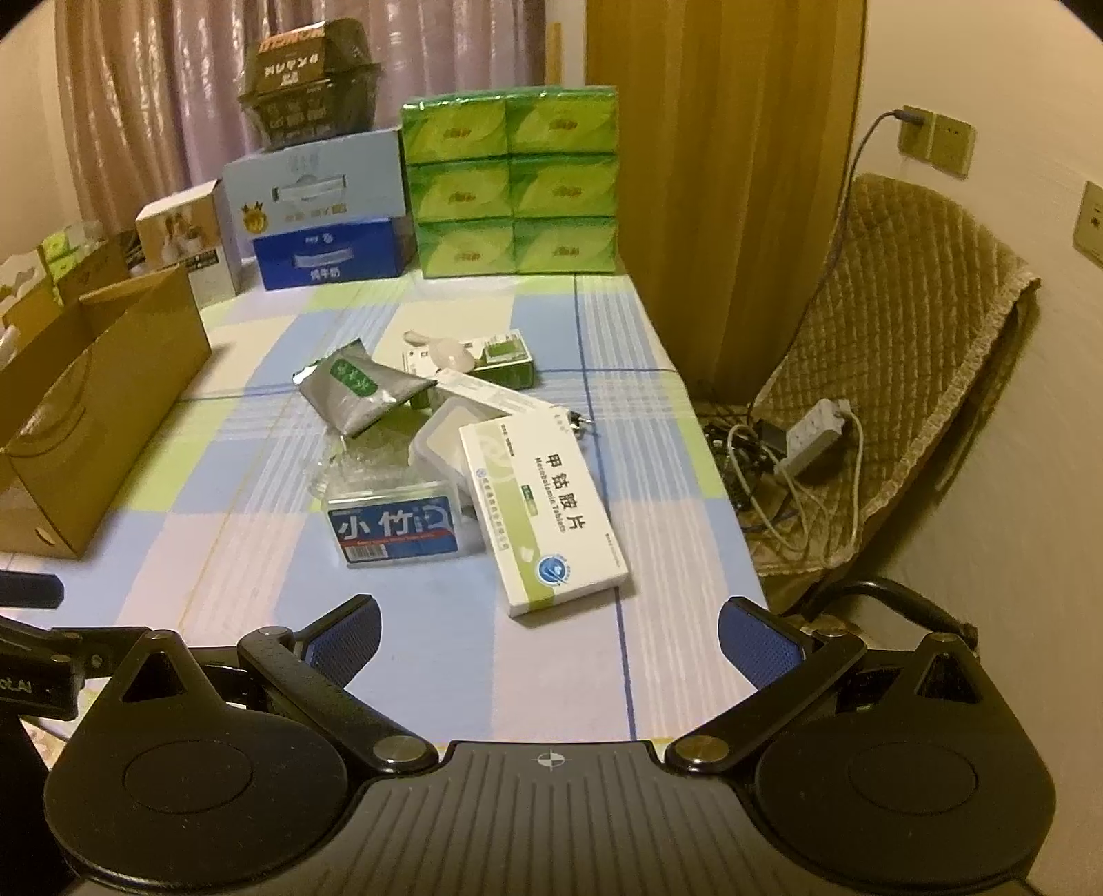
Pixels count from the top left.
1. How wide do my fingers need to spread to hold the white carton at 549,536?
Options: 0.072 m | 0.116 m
0.072 m
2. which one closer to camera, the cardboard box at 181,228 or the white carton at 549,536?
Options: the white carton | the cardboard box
the white carton
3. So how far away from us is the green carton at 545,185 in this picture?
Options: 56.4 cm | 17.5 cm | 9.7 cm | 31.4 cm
56.4 cm
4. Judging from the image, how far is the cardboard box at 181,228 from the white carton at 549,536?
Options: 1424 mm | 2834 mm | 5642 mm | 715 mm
715 mm
